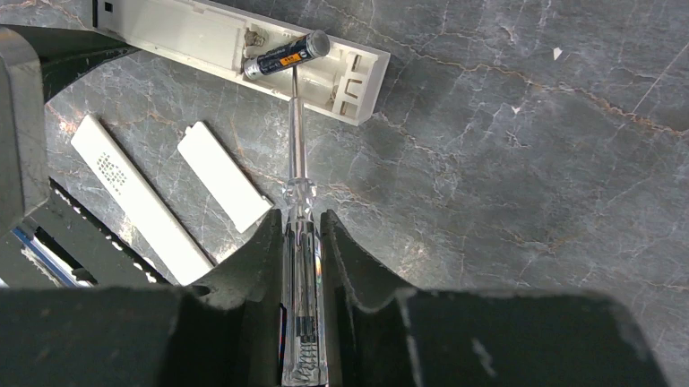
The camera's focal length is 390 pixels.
Prompt: If the hand keeps moving straight where it points, how far until the fingertips are level with the orange label?
Response: Around 45 millimetres forward.

Prompt: If I wanted my jaws lined up with the orange label, how far would I slide sideways?
Response: 3 millimetres to the left, more or less.

